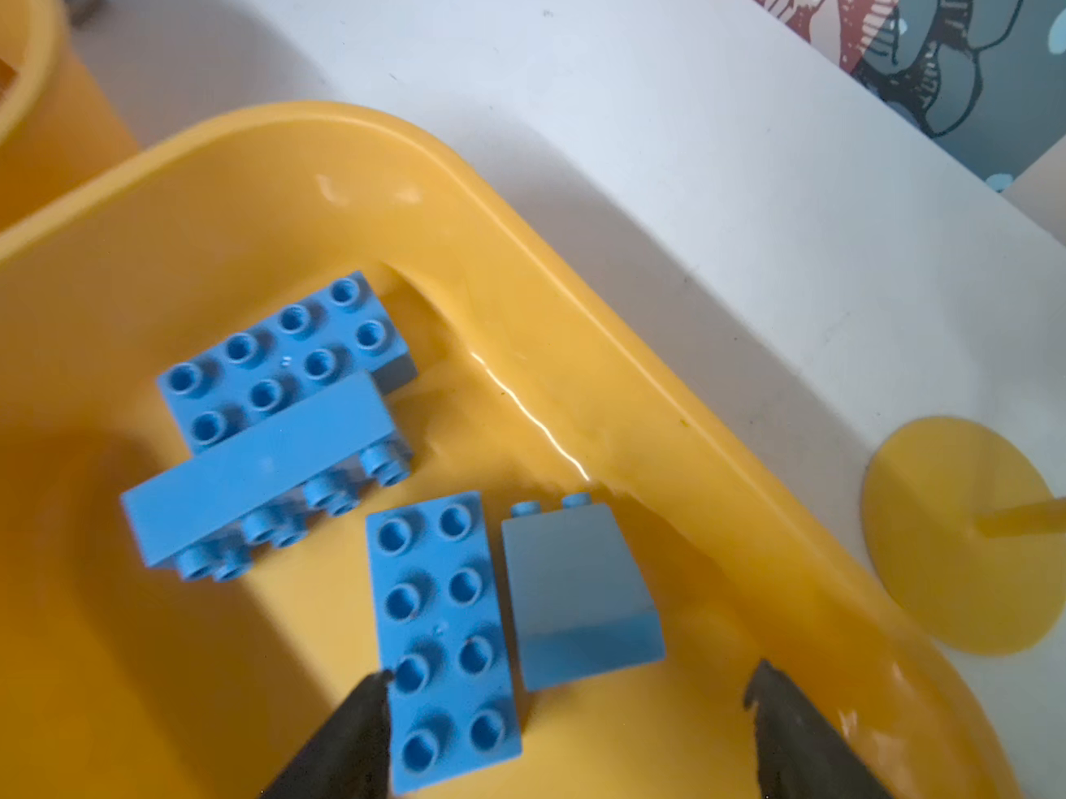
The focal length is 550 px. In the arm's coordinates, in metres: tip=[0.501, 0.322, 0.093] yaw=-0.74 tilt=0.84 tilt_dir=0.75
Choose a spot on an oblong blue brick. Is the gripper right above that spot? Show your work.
Oblong blue brick: pixel (446, 641)
Going straight down, the gripper lands at: (560, 681)
Gap right in the picture: about -0.027 m
Gap up in the picture: about 0.008 m
Picture right, in the arm's axes = (cos(yaw), sin(yaw)) = (cos(-0.74), sin(-0.74)) = (0.738, -0.674)
Picture up, in the arm's axes = (-sin(yaw), cos(yaw)) = (0.674, 0.738)
Move = gap right * picture right + gap up * picture up = -0.027 * (0.738, -0.674) + 0.008 * (0.674, 0.738) = (-0.015, 0.024) m
Target = tip + move = (0.501, 0.322) + (-0.015, 0.024) = (0.486, 0.346) m
Distance to move = sqrt((-0.015)^2 + 0.024^2) = 0.028 m
Lined up (within 0.02 m)? 0.028 >= 0.02, so no
